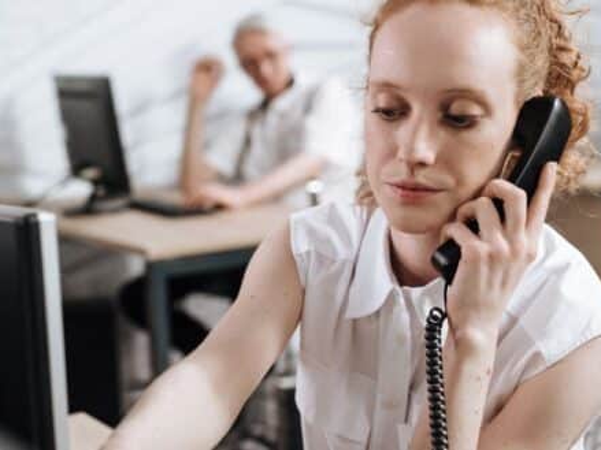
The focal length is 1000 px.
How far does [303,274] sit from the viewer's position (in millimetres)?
1103

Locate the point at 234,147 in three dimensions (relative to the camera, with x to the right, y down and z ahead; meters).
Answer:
(-0.23, -0.27, 3.44)

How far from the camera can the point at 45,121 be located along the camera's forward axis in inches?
134

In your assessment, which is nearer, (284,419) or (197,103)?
(284,419)

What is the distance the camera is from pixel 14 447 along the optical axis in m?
0.63

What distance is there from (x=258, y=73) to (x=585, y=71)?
2.27 meters

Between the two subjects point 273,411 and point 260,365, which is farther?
point 273,411

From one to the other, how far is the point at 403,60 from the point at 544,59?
18 cm

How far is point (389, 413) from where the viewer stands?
1.06m

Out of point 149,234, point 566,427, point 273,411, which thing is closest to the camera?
point 566,427

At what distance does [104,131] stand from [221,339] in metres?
1.90

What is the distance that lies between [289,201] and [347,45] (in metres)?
1.05

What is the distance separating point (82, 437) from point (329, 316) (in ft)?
0.99

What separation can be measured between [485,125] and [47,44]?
270 cm

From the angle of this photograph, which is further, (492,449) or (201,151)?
(201,151)

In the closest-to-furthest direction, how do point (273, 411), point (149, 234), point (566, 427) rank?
1. point (566, 427)
2. point (149, 234)
3. point (273, 411)

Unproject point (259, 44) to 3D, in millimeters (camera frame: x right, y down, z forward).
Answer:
(-133, -583, 3234)

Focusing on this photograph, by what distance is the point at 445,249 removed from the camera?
0.95 m

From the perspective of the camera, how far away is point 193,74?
3459mm

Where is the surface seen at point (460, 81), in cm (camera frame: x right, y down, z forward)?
(15, -13, 91)

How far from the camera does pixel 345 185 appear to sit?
3.08 meters

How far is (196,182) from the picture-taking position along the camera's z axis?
341 centimetres

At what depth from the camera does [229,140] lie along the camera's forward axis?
136 inches
